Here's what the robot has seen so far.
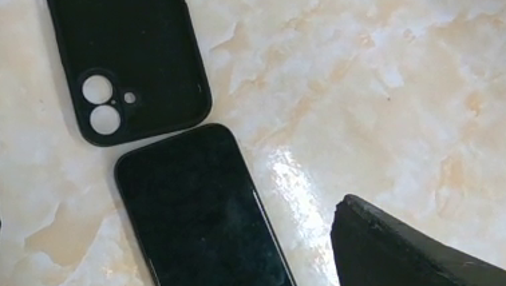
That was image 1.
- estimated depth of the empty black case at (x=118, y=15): 323 mm
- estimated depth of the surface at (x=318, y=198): 342 mm
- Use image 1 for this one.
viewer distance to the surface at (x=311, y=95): 353 mm
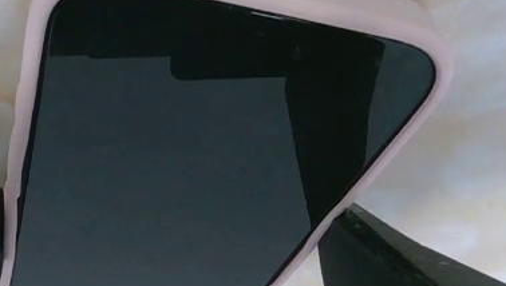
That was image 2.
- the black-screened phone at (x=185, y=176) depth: 124 mm
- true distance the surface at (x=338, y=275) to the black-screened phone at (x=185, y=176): 42 mm
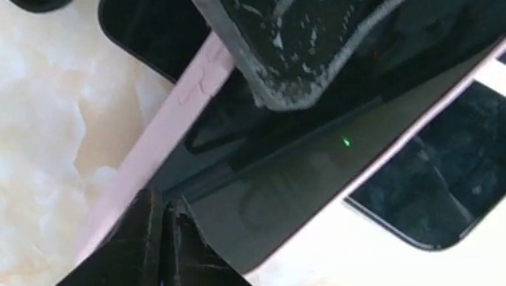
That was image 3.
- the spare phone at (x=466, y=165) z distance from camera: 198 mm
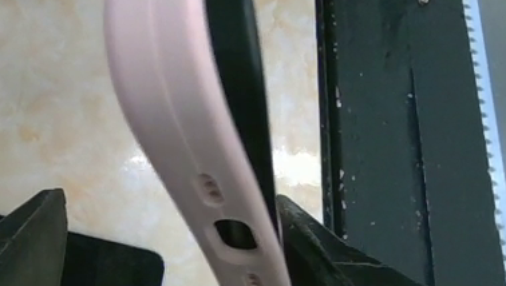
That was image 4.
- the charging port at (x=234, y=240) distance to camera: 88 mm
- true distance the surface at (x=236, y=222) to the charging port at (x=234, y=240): 5 mm
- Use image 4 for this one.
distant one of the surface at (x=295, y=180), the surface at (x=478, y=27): the surface at (x=478, y=27)
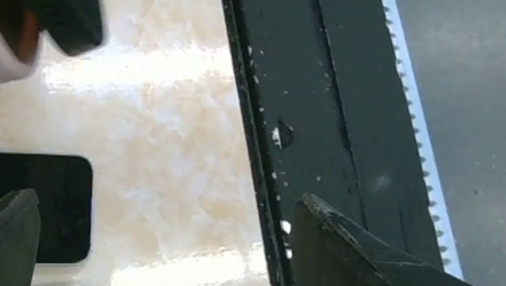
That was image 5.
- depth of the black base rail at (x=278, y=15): 445 mm
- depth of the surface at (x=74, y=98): 381 mm
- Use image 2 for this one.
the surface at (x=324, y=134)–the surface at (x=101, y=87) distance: 45 mm
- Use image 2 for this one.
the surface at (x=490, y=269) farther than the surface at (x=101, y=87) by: 79 mm
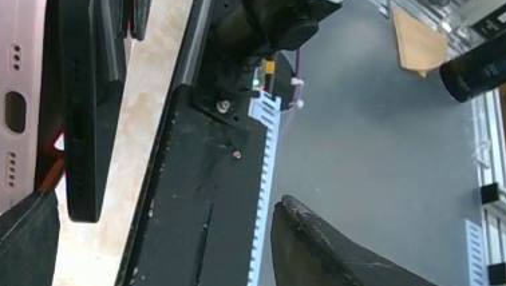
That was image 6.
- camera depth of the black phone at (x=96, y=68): 126 mm
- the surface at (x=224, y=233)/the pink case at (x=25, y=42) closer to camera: the pink case at (x=25, y=42)
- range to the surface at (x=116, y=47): 150 mm
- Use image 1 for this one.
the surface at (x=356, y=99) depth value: 361 mm
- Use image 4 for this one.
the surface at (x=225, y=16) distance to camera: 72 mm
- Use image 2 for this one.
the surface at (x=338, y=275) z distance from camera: 136 mm
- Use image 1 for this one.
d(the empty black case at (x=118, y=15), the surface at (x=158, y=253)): 136 mm
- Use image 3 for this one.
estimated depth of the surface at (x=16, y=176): 230 mm
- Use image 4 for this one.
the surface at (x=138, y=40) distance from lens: 65 mm
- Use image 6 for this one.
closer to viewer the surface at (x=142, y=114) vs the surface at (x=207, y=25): the surface at (x=142, y=114)
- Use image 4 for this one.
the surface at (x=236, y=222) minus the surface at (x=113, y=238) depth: -287 mm
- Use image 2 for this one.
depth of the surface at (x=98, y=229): 136 mm
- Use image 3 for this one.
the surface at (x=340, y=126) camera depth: 149 mm
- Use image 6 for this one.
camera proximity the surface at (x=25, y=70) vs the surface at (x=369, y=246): the surface at (x=25, y=70)
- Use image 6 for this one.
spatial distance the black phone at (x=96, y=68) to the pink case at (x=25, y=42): 17 mm
